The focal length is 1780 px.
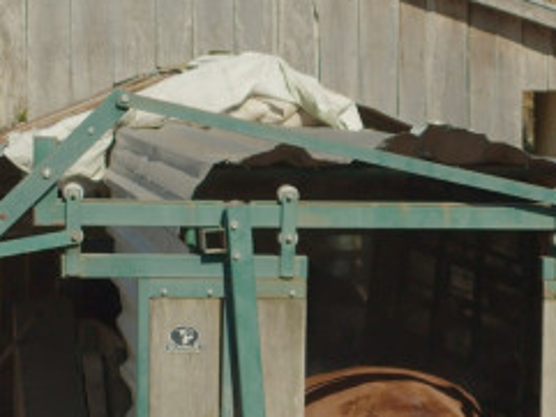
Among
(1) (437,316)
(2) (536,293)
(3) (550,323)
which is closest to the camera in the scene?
(3) (550,323)

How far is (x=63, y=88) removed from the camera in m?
10.6

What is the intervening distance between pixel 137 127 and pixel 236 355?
3109mm

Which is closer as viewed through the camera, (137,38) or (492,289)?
(492,289)

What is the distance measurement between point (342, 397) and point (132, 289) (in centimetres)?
111

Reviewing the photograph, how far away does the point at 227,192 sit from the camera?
757 cm

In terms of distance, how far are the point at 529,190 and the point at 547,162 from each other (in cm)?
29

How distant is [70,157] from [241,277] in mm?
637

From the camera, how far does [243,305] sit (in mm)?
5430

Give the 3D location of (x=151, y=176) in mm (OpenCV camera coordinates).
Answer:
(-483, -122, 6857)

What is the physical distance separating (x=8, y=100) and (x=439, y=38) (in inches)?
103

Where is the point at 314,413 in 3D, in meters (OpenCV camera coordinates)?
(0.15, 0.84, 7.28)

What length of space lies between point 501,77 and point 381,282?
221 cm

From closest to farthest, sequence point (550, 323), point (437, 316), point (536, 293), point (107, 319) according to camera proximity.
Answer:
point (550, 323) < point (536, 293) < point (437, 316) < point (107, 319)

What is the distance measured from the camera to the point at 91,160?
7995 millimetres

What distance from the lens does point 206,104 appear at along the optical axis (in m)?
8.88

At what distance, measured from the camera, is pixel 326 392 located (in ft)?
24.5

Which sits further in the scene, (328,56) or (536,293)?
(328,56)

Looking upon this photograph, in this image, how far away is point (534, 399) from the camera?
749cm

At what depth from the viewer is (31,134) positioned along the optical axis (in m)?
9.04

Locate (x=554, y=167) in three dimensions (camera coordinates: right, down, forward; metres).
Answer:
(0.91, -0.14, 5.84)

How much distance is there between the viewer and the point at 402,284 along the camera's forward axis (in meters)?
9.20

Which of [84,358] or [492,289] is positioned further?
[84,358]
